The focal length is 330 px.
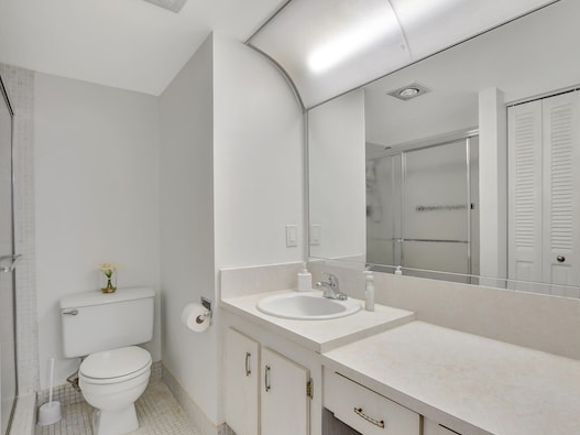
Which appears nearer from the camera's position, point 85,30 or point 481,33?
point 481,33

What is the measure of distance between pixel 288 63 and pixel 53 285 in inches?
81.7

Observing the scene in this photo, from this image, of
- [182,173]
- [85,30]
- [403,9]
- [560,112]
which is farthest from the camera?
[182,173]

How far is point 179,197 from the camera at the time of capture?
2.23m

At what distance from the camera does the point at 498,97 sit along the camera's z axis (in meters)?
1.20

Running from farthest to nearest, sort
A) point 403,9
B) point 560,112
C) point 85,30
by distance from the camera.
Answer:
point 85,30
point 403,9
point 560,112

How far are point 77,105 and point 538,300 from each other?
2846 mm

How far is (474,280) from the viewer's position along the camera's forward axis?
126 cm

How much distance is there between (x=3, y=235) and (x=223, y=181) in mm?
1141

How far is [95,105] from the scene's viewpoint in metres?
2.43

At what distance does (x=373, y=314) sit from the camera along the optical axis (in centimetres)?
144

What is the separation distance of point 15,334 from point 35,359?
0.70 ft

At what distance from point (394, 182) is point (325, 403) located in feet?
3.31

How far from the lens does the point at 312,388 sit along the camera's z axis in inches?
46.5

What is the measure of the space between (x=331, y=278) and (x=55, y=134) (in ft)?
6.75

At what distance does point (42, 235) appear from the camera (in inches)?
89.4

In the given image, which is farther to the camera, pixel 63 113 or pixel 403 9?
pixel 63 113

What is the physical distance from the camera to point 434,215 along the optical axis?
1.42 m

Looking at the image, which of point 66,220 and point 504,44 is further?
point 66,220

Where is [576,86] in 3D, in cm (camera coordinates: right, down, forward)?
(91, -42, 99)

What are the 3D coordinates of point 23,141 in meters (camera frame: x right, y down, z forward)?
(-1.67, -0.48, 2.22)

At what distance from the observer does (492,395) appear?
2.66 ft

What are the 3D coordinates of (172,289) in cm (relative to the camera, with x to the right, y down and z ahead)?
(-82, 50, 239)
